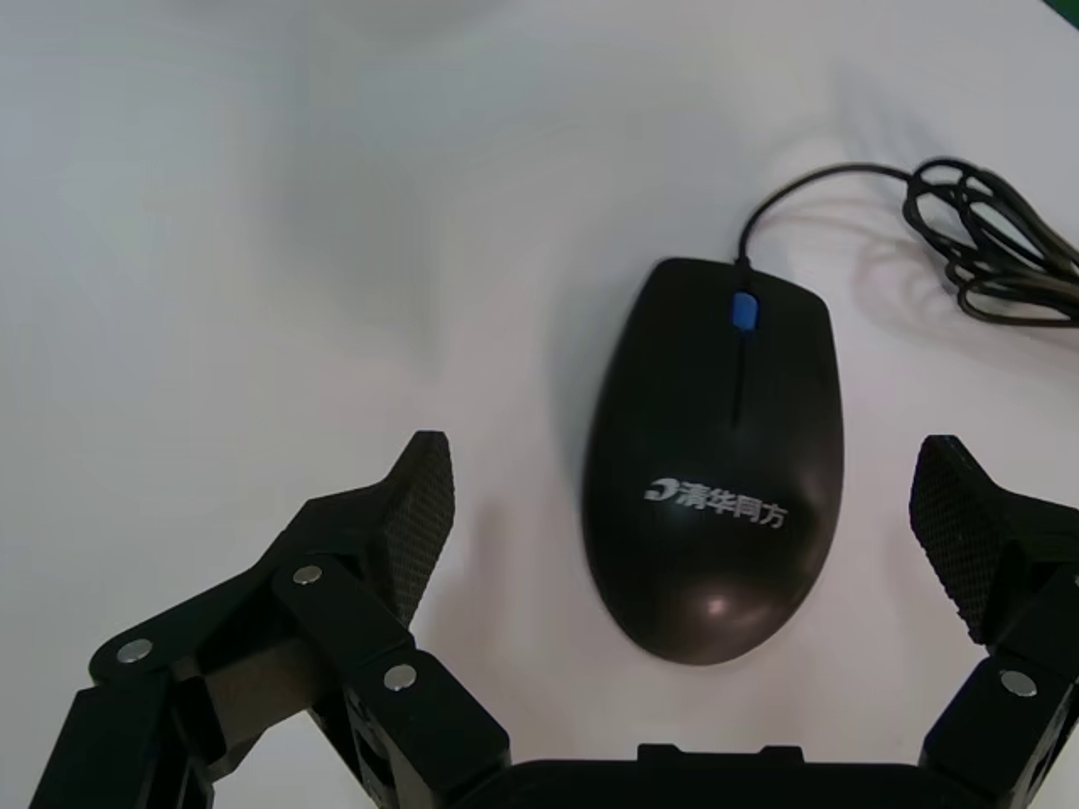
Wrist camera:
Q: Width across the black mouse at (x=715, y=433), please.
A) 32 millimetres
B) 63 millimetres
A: B) 63 millimetres
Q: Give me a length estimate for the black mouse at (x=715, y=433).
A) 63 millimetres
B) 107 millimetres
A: B) 107 millimetres
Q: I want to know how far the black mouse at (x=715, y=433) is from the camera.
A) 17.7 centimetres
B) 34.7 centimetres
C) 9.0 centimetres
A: A) 17.7 centimetres
